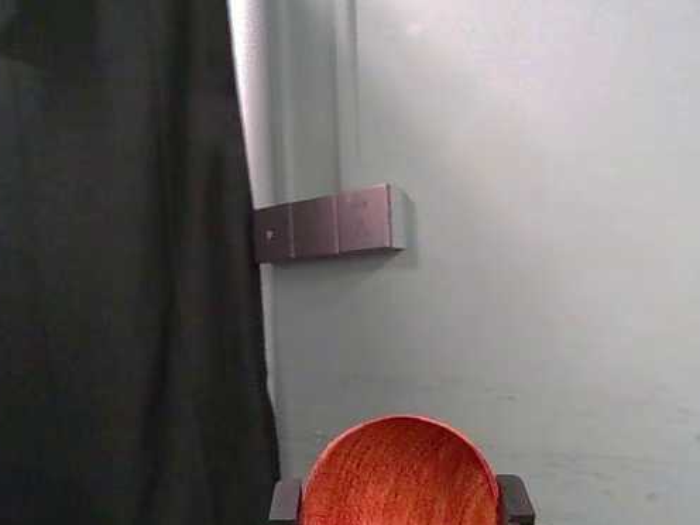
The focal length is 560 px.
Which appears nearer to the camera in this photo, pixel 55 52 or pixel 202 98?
pixel 55 52

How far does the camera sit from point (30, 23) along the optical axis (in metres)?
0.768

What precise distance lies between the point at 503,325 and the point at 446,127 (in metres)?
0.266

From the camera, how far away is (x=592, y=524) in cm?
61.7

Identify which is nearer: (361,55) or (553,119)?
(553,119)

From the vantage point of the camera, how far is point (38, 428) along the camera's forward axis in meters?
0.743

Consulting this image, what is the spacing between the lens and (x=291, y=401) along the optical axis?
906 millimetres

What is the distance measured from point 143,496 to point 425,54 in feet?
2.483

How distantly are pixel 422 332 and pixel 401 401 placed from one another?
10.5cm

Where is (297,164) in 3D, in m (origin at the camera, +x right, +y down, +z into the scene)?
(-0.083, -0.154, 0.892)

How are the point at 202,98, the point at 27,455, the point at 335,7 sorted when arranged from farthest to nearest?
the point at 202,98 → the point at 335,7 → the point at 27,455

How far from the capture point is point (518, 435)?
0.672 m

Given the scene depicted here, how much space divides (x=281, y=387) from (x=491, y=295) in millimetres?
405

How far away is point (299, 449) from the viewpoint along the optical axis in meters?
0.891

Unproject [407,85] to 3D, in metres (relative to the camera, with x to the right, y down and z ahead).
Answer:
(0.078, -0.241, 0.769)

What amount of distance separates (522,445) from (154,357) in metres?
0.543

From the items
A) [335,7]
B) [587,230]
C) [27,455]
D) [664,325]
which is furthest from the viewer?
[335,7]

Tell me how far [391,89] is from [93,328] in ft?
1.766

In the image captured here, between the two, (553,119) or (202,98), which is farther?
(202,98)

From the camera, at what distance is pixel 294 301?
90.1cm

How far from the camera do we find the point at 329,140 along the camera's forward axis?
85.1 centimetres

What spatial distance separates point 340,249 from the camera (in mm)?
792

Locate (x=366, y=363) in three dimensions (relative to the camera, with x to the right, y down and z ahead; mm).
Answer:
(24, 149, 813)
